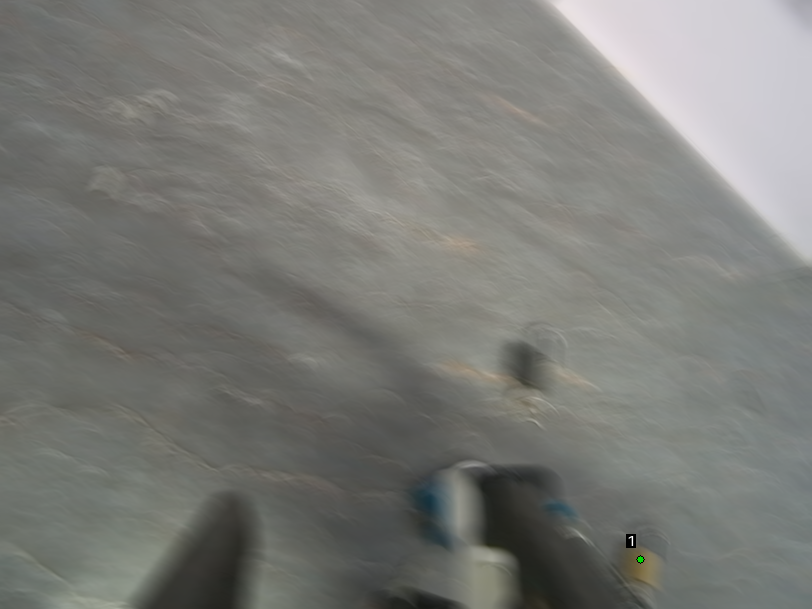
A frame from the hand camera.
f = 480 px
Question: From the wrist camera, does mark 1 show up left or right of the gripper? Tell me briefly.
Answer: Right for mark 1.

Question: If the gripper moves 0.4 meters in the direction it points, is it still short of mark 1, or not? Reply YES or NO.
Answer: NO

